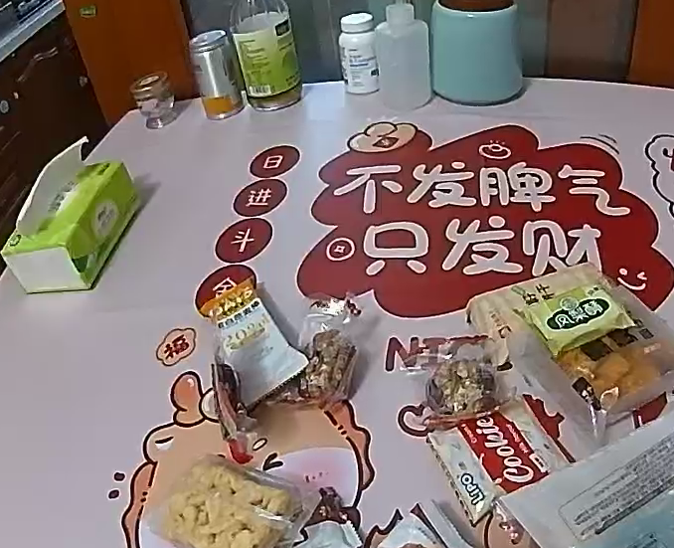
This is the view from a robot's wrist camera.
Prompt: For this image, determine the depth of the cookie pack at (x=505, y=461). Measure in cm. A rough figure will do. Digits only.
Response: 35

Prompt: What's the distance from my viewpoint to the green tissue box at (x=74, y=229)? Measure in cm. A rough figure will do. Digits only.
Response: 55

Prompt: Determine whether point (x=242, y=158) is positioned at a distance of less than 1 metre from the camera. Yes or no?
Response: yes

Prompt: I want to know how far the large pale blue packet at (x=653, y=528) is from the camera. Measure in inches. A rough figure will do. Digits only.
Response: 11

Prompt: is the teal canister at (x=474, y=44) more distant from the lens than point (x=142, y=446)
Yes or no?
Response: yes

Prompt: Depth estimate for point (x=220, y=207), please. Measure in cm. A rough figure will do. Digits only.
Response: 63

